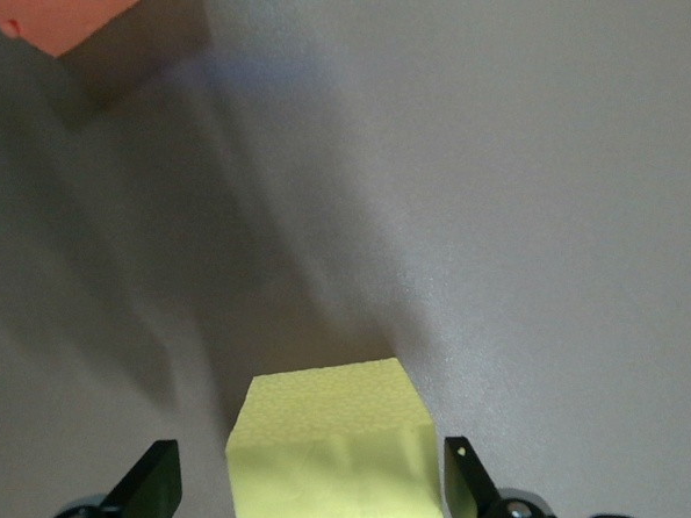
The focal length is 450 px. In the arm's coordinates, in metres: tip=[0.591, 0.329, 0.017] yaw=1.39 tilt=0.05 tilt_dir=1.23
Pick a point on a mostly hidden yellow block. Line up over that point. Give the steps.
Mostly hidden yellow block: pixel (335, 466)
Going straight down, the gripper lands at: (313, 444)
Error right in the image ≈ 0.007 m
Error up in the image ≈ 0.013 m (as if seen from straight overhead; perspective puts the point's pixel below the landing spot)
Image right, in the arm's axes = (cos(yaw), sin(yaw)) = (cos(1.39), sin(1.39)) = (0.180, 0.984)
Image up, in the arm's axes = (-sin(yaw), cos(yaw)) = (-0.984, 0.180)
Move = error right · image right + error up · image up = 0.007 · (0.180, 0.984) + 0.013 · (-0.984, 0.180) = (-0.012, 0.009) m
Target = tip + move = (0.591, 0.329) + (-0.012, 0.009) = (0.579, 0.338) m
Distance to move = √((-0.012)² + 0.009²) = 0.015 m
Lined up already (within 0.02 m)? 0.015 < 0.02, so yes
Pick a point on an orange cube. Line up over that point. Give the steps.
Orange cube: pixel (69, 23)
Going straight down, the gripper lands at: (313, 444)
Error right in the image ≈ -0.078 m
Error up in the image ≈ 0.147 m
Image right, in the arm's axes = (cos(yaw), sin(yaw)) = (cos(1.39), sin(1.39)) = (0.180, 0.984)
Image up, in the arm's axes = (-sin(yaw), cos(yaw)) = (-0.984, 0.180)
Move = error right · image right + error up · image up = -0.078 · (0.180, 0.984) + 0.147 · (-0.984, 0.180) = (-0.159, -0.050) m
Target = tip + move = (0.591, 0.329) + (-0.159, -0.050) = (0.432, 0.279) m
Distance to move = √((-0.159)² + (-0.050)²) = 0.167 m
Lined up already (within 0.02 m)? 0.167 ≥ 0.02, so no
